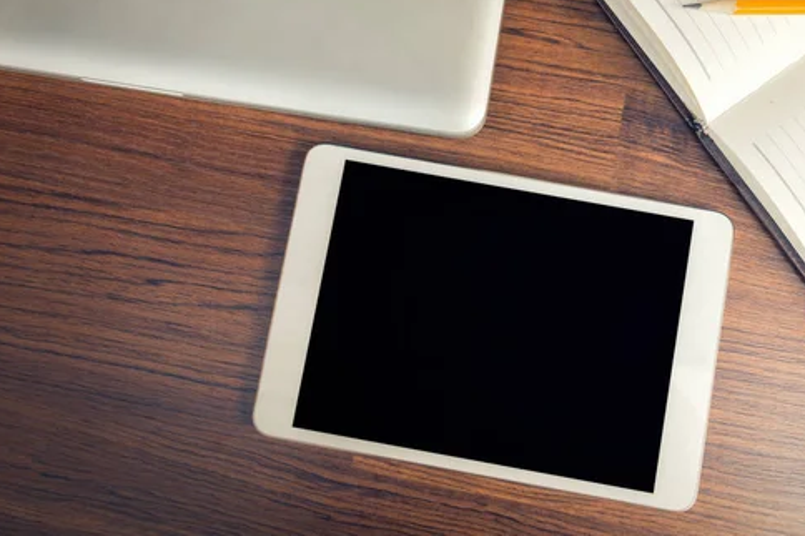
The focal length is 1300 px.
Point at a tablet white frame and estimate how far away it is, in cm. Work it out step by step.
Location: (684, 355)
Endpoints: (278, 292), (714, 372)
Span in pixels = √((714 - 278)² + (372 - 292)²) = 443 px
Real span ≈ 20.0 cm
Distance from the camera = focal length · real span / span in pixels = 1300 · 20.0 / 443 = 58.7 cm
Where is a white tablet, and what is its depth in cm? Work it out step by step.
Location: (498, 327)
Endpoints: (281, 287), (714, 367)
Span in pixels = √((714 - 281)² + (367 - 287)²) = 440 px
Real span ≈ 19.8 cm
Distance from the camera = focal length · real span / span in pixels = 1300 · 19.8 / 440 = 58.5 cm
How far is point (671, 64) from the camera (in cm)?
58.9
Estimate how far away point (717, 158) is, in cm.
59.9
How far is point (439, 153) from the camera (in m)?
0.602
